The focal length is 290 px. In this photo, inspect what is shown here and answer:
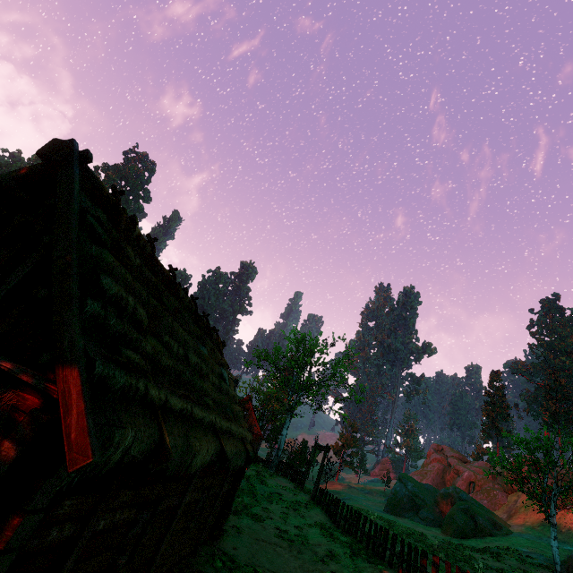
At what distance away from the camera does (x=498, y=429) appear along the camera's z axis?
4878 centimetres

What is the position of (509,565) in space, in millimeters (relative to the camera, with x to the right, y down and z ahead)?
(17251, 21537, 22125)

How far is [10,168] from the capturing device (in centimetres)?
6825

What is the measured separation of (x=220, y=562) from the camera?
10.1m

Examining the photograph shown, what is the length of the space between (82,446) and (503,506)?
52.2 m

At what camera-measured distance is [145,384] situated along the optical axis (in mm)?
5184

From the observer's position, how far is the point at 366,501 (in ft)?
137

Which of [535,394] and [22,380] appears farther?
[535,394]

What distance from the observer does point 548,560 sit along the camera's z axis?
77.3 feet

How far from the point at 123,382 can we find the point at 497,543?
3972 cm

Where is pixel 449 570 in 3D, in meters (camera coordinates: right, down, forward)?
(5.92, 10.30, 10.38)

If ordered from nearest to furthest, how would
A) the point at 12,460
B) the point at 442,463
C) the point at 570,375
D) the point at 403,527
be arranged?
1. the point at 12,460
2. the point at 403,527
3. the point at 442,463
4. the point at 570,375

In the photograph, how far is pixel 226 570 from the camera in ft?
32.6

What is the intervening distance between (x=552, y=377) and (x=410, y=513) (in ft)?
116

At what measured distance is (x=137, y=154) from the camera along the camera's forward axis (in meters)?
79.6

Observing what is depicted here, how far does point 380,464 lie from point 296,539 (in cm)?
7545

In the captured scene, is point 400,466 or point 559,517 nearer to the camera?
point 559,517

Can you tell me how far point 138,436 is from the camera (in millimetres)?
4562

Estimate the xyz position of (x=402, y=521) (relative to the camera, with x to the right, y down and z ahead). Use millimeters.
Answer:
(13544, 27455, 33469)

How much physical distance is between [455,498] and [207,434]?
41332 mm

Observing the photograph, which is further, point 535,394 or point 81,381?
point 535,394

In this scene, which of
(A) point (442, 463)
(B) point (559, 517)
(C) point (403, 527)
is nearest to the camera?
(C) point (403, 527)

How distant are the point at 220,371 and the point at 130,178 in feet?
265
